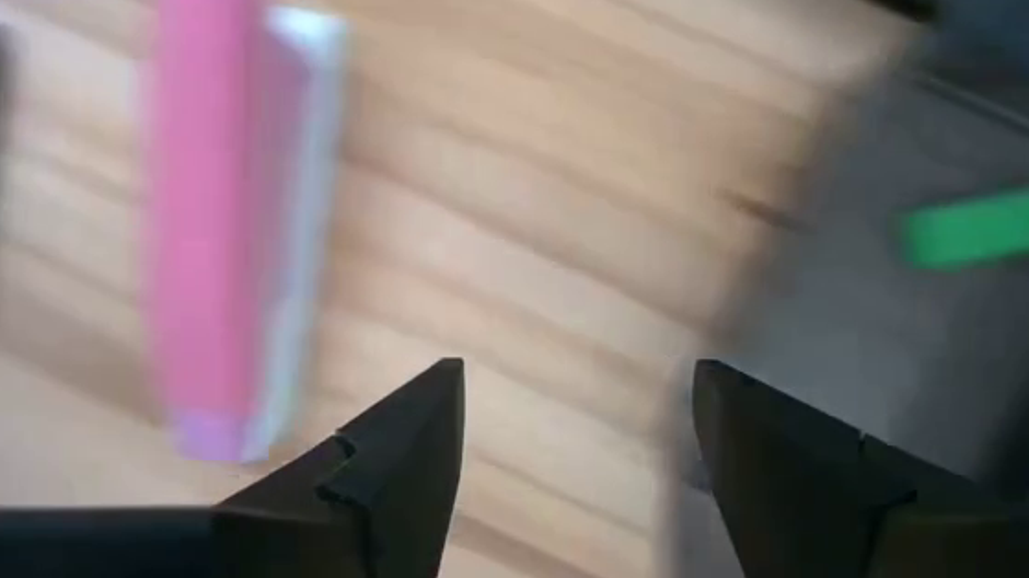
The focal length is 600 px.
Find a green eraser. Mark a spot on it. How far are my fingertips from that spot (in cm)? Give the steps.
Where the fingertips would meet: pixel (586, 382), depth ≈ 10.9 cm
Green eraser: pixel (985, 231), depth ≈ 20.7 cm
Forward = object depth − fingertip depth = 20.7 − 10.9 = 9.8 cm
Right of the fingertips ≈ 14.9 cm
Down from the fingertips ≈ -3.6 cm
Distance = √(forward² + right² + down²) = √(9.8² + 14.9² + (-3.6)²) = 18.2 cm
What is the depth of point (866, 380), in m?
0.223
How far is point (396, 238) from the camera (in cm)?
24.2
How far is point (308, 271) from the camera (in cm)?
24.8
